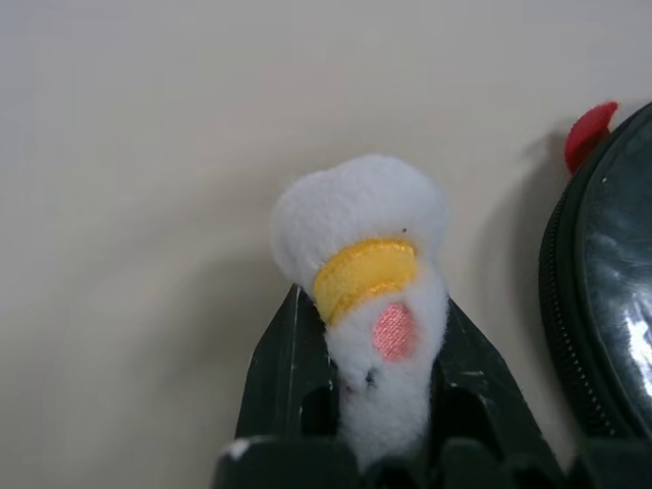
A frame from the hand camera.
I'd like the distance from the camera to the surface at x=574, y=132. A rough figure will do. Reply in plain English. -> Looks like 145 mm.
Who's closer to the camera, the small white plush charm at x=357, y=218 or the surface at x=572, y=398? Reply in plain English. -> Going with the small white plush charm at x=357, y=218.
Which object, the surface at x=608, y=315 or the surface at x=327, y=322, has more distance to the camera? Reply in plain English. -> The surface at x=608, y=315 is the more distant one.
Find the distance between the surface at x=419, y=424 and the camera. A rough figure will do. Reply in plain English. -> Approximately 62 mm.
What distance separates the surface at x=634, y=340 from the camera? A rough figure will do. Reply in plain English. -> 96 mm, roughly.
